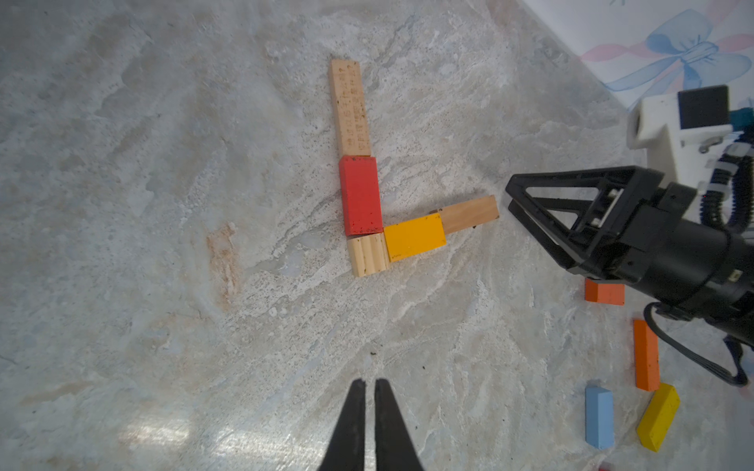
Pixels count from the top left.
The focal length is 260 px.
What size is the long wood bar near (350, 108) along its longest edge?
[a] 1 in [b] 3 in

b

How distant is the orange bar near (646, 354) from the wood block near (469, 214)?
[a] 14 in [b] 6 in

a

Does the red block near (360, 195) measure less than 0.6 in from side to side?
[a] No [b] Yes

a

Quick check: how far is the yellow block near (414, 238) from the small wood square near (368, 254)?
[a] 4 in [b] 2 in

b

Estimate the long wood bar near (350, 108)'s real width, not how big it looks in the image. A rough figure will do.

1 in

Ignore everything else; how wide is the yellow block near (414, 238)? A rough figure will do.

1 in

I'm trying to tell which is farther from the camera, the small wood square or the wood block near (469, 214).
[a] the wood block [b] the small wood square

a

